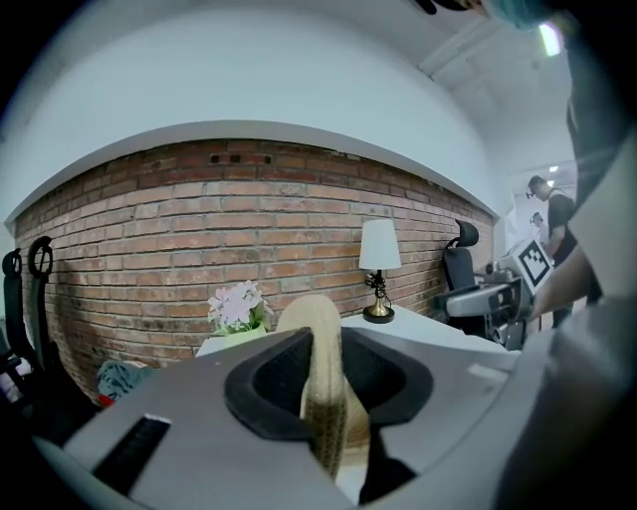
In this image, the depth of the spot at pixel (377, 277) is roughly 56.2 cm.
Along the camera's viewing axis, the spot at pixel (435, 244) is 83.6 cm out.
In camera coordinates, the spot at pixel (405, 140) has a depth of 53.8 cm.
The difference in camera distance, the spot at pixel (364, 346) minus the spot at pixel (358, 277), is -55.4 cm.
